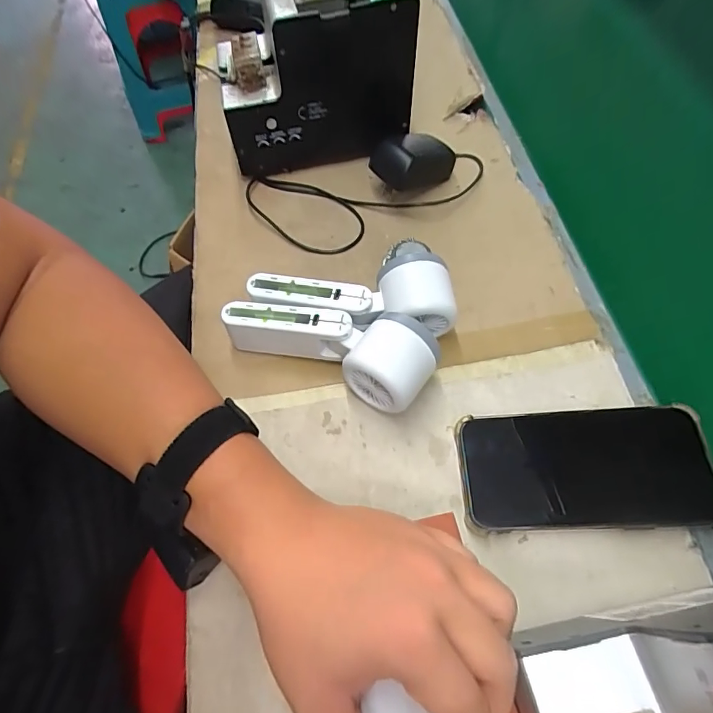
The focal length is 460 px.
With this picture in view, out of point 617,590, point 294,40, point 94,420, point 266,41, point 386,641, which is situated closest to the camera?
point 386,641

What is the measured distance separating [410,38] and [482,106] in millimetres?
135

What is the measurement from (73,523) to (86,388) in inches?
7.62

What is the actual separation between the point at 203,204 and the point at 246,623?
376 millimetres

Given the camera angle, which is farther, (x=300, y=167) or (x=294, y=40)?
(x=300, y=167)

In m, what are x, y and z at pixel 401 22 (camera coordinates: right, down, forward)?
(0.038, -0.290, 0.393)

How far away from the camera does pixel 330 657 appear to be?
0.208 meters

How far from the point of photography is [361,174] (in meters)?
0.493

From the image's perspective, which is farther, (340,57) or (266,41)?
(266,41)

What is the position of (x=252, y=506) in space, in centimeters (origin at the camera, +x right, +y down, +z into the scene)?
(-5.3, 7.5, 23.8)

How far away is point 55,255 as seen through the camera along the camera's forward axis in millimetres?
274

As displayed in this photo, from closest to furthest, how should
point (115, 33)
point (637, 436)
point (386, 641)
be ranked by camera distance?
point (386, 641) → point (637, 436) → point (115, 33)

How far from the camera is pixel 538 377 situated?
0.372 m

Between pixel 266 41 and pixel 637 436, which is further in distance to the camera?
pixel 266 41

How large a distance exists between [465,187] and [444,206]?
4.0 cm

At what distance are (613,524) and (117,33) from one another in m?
2.191

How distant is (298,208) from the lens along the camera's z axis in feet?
1.525

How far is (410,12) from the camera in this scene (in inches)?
15.33

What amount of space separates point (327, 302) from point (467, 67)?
400 mm

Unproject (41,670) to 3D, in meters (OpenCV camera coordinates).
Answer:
(-0.224, 0.222, 0.332)

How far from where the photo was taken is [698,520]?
31.0 centimetres

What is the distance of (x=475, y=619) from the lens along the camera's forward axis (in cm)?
22.5

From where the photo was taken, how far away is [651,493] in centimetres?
32.0
